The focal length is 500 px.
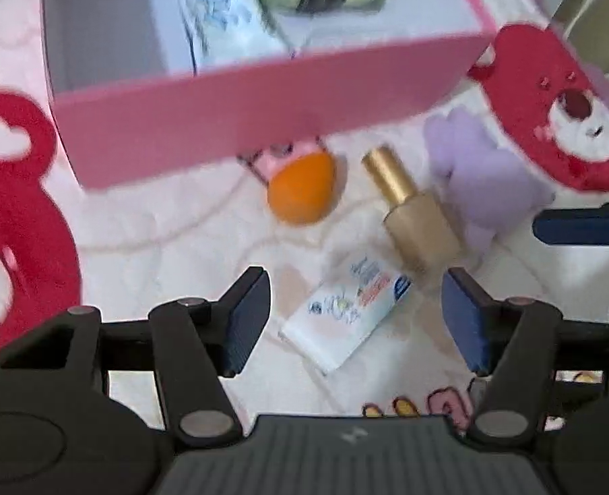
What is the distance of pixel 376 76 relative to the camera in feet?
0.995

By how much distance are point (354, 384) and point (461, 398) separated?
0.242ft

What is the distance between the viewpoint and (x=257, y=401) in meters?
0.304

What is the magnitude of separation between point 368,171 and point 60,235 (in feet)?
0.710

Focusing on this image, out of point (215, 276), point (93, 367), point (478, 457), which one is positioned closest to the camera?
point (478, 457)

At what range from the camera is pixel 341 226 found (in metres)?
0.348

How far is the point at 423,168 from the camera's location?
1.229ft

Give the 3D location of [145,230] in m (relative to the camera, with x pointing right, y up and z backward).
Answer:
(-0.102, 0.009, -0.313)

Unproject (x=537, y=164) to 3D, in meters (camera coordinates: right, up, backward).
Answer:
(0.199, 0.067, -0.395)

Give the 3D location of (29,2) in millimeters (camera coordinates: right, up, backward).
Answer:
(-234, 190, -336)

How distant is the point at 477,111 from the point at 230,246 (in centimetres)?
23.7

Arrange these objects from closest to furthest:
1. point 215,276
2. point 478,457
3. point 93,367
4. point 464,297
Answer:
point 478,457 → point 93,367 → point 464,297 → point 215,276

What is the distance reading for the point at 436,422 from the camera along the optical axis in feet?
0.217

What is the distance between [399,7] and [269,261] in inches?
9.43

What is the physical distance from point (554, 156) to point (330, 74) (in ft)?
0.789

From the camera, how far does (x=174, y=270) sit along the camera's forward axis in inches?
12.25

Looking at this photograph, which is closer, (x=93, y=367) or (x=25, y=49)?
(x=93, y=367)

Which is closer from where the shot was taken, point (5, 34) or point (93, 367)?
point (93, 367)

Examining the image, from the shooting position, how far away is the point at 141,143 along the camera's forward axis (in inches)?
10.81

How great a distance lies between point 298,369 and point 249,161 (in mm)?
143

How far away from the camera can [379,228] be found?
352 mm

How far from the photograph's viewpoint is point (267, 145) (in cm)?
33.8
